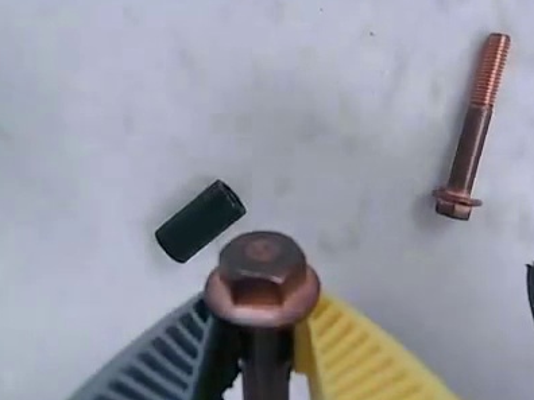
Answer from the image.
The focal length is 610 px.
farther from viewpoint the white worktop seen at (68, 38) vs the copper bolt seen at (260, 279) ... white worktop
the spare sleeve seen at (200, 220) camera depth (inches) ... 9.6
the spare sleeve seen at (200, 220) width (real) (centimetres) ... 1.7
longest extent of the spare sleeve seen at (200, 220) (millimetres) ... 38
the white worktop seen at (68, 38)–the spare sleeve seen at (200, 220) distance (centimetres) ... 9.0
